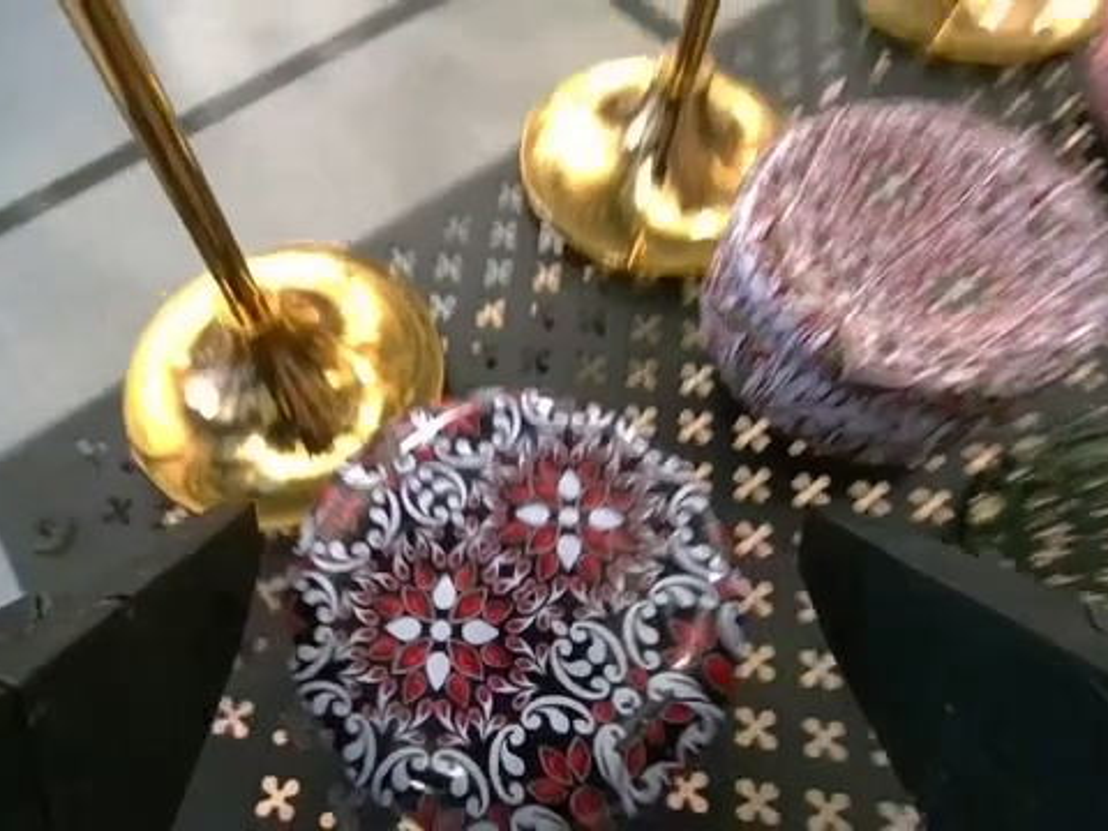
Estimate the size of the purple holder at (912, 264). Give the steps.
Actual size ≈ 6.2 cm
Edges: (809, 116), (989, 417)
Size in the image = sqrt((989 - 809)^2 + (417 - 116)^2) = 351 px
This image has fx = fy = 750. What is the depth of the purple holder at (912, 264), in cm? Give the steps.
Depth = focal length * actual size / size in the image = 750 * 6.2 / 351 = 13.2 cm
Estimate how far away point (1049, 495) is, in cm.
14.5
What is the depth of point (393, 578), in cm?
10.2
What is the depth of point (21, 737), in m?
0.059
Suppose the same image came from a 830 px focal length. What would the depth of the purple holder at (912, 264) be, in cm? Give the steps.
Depth = focal length * actual size / size in the image = 830 * 6.2 / 351 = 14.7 cm
